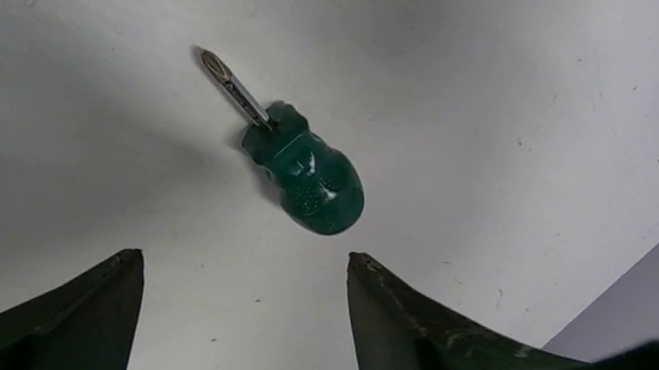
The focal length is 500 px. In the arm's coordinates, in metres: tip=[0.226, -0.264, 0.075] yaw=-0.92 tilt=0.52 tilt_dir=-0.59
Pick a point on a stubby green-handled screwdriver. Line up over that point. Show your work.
Stubby green-handled screwdriver: at (316, 179)
Spot straight below the gripper: (173, 157)
Error right in the image ~ 0.048 m
Error up in the image ~ -0.010 m
Image right, in the arm's axes = (cos(yaw), sin(yaw)) = (cos(-0.92), sin(-0.92)) = (0.606, -0.796)
Image up, in the arm's axes = (-sin(yaw), cos(yaw)) = (0.796, 0.606)
Move = error right * image right + error up * image up = 0.048 * (0.606, -0.796) + (-0.010) * (0.796, 0.606) = (0.021, -0.044) m
New position = tip + move = (0.226, -0.264) + (0.021, -0.044) = (0.247, -0.308) m
Length of the move = sqrt(0.021**2 + (-0.044)**2) = 0.049 m
Lined up before moving (within 0.02 m)? 0.049 >= 0.02, so no
